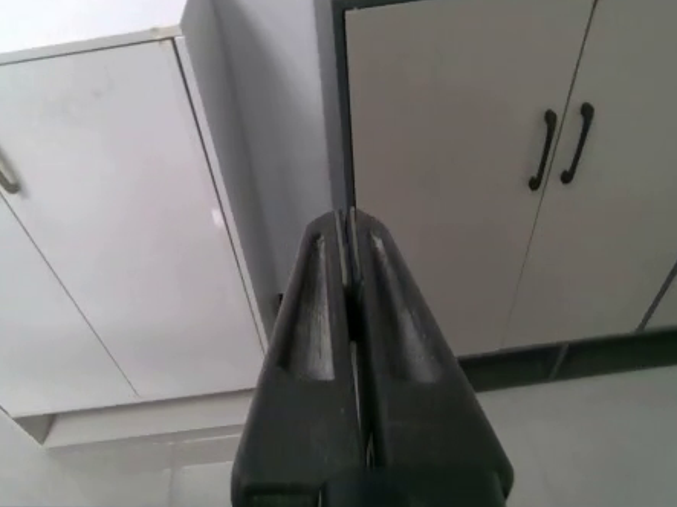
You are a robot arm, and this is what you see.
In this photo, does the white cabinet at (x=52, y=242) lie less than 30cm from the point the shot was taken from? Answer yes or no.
no
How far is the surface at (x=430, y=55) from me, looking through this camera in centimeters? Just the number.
62.9
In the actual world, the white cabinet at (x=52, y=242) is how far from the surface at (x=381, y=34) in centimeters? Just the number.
58.1
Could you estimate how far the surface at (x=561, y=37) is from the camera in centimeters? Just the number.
64.6
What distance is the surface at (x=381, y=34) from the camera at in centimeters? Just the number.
59.6
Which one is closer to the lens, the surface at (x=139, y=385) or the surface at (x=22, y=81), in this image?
surface at (x=22, y=81)
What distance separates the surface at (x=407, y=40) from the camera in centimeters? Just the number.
60.8
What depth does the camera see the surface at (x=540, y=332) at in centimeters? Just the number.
119.5
